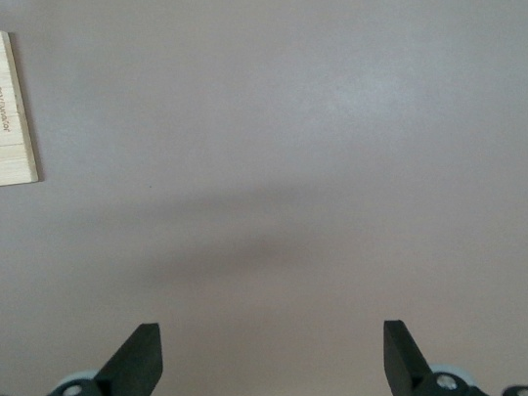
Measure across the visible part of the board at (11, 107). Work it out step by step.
True size ≈ 21.5 cm
Opposite edges: (11, 49), (11, 184)
Apparent size = 184 − 49 = 135 px
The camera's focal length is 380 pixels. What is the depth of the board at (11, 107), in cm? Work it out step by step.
Distance from the camera = focal length × true size / apparent size = 380 × 21.5 / 135 = 60.5 cm
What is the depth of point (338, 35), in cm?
58.6
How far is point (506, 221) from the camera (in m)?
0.619
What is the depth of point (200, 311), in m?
0.654
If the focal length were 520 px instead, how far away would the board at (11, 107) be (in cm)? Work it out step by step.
Distance from the camera = focal length × true size / apparent size = 520 × 21.5 / 135 = 82.8 cm
